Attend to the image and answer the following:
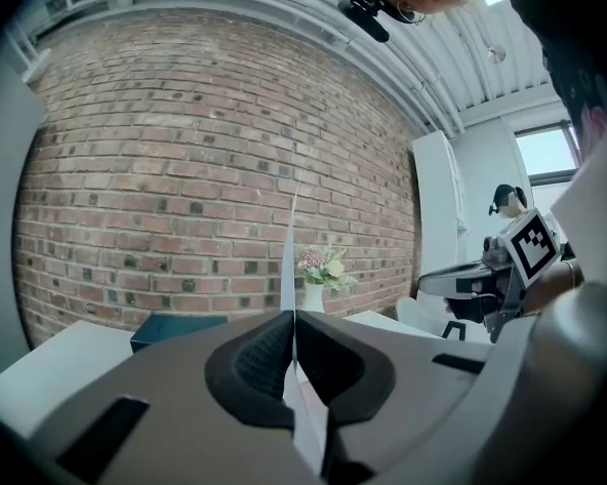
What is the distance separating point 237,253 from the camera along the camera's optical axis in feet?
1.571

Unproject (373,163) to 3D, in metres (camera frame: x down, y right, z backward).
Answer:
(-0.474, 0.431, -0.838)

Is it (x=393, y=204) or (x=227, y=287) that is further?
(x=393, y=204)

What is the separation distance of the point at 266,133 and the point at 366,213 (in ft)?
2.018

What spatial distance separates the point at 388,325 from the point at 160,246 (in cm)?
89.7

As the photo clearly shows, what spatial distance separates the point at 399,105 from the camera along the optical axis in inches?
46.41

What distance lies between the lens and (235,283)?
0.477m

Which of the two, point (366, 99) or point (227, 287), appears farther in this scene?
point (366, 99)

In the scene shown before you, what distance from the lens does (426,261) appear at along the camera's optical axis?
98.5 cm

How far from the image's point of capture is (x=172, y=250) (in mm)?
381

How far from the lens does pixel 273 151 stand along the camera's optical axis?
0.530 metres

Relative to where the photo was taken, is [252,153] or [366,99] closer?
[252,153]

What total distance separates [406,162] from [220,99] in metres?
1.359

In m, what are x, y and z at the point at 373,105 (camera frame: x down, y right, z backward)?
(-1.056, 0.564, -0.906)

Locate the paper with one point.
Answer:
(287, 285)

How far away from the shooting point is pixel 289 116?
560 millimetres

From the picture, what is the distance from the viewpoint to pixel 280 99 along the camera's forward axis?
0.537 m

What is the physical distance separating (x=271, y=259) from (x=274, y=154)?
39.9 cm
